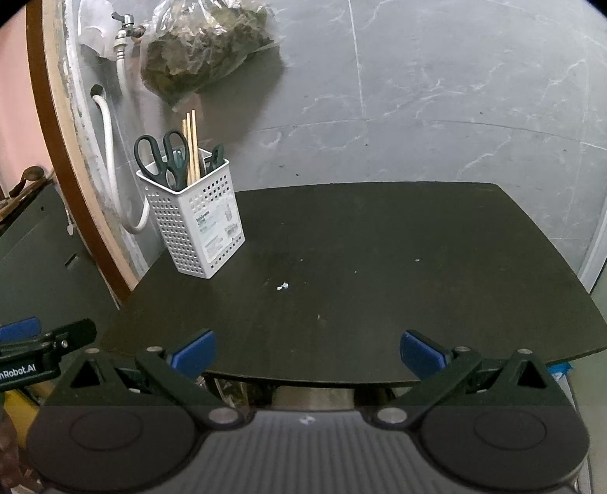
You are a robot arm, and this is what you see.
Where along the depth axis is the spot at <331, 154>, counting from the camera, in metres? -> Depth: 0.597 metres.
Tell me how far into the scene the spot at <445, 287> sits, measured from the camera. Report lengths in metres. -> Roughly 0.327 metres from the viewpoint.
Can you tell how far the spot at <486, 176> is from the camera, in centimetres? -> It's 55.3 centimetres away.
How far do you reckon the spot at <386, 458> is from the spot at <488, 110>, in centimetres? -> Straight line: 66.0 centimetres.
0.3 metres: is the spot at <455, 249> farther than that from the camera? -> Yep.
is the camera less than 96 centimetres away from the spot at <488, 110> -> Yep.
